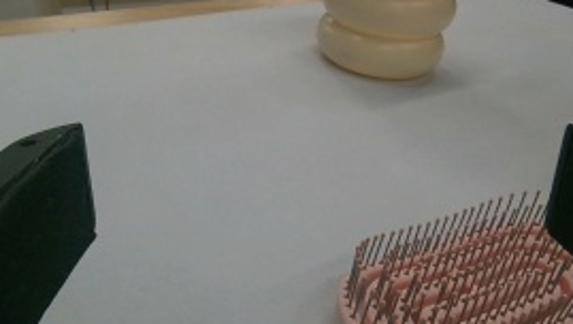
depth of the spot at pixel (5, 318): 6.4cm
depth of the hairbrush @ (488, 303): 17.4cm
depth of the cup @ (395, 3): 32.2cm
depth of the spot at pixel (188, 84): 32.8cm
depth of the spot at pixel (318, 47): 40.7cm
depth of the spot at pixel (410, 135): 30.1cm
